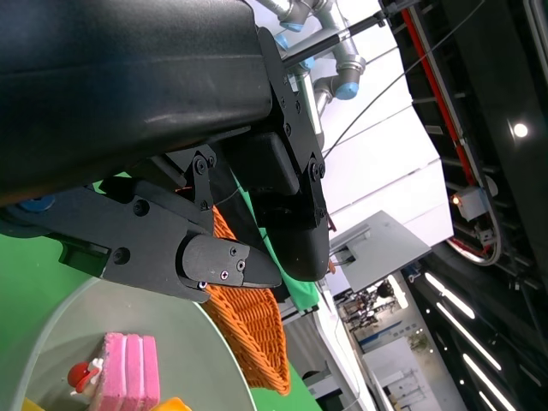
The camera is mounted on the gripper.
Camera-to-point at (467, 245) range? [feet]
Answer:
18.0
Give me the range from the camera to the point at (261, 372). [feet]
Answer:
1.2
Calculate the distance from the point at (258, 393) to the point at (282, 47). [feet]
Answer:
4.1
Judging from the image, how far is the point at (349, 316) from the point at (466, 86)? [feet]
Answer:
12.1
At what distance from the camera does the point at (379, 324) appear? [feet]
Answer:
18.2
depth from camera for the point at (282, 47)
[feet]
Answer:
4.4
